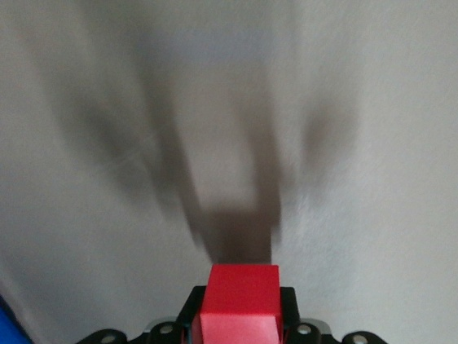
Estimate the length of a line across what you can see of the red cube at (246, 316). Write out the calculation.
Actual span ≈ 3.3 cm
Edges: (200, 316), (281, 316)
Span in the image = 281 - 200 = 81 px
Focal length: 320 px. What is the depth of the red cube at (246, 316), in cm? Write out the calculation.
Distance = focal length · actual span / span in the image = 320 · 3.3 / 81 = 13.0 cm
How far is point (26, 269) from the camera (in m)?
0.197
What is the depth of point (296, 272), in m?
0.193
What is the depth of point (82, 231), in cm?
18.3
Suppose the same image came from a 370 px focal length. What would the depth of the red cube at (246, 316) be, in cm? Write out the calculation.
Distance = focal length · actual span / span in the image = 370 · 3.3 / 81 = 15.1 cm
